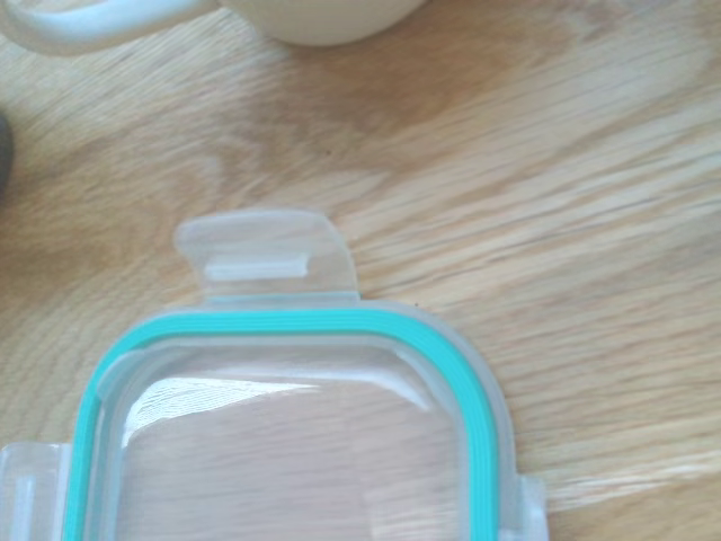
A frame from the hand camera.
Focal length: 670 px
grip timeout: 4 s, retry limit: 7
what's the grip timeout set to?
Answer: The grip timeout is set to 4 s.
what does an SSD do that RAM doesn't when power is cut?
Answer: keeps its stored data
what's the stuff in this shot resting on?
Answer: a light wood-grain surface
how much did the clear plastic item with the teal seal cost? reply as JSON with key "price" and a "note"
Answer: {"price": null, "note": "can't tell the price from the photo"}
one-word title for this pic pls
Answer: Kitchenware
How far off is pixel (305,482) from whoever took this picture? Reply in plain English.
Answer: That's 17.5 centimetres.
